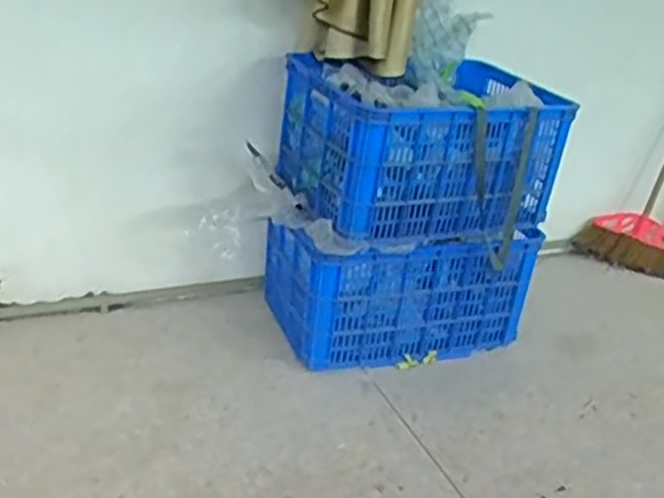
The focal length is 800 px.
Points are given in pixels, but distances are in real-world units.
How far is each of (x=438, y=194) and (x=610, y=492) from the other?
2.338 feet

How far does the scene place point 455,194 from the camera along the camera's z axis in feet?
5.820

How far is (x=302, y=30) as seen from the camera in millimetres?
1833

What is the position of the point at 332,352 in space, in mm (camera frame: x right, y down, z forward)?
(0, 241, 1858)

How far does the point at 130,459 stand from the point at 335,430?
0.416 meters

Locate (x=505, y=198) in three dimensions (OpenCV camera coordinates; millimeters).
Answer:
(399, -117, 1811)

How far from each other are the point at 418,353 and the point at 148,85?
89.5 centimetres

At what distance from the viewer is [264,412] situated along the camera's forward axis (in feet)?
5.590

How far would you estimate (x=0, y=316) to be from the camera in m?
1.940

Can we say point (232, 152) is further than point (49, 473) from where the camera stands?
Yes

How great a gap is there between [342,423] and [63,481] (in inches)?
22.10

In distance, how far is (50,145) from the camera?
1822mm

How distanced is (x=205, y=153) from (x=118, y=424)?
2.092ft

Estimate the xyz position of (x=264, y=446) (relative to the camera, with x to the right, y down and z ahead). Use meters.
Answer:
(-0.136, 0.398, 1.613)

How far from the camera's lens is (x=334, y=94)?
5.539 ft

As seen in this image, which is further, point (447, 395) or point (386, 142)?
point (447, 395)

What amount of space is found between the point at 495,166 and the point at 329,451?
0.716 meters

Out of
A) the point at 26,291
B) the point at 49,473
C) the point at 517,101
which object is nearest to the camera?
the point at 49,473

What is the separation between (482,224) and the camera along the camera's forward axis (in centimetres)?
181.5

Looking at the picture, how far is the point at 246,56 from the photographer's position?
180.5cm

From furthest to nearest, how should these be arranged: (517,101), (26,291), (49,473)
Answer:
(26,291), (517,101), (49,473)

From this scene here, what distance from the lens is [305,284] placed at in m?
1.819

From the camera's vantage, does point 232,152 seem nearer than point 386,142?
No
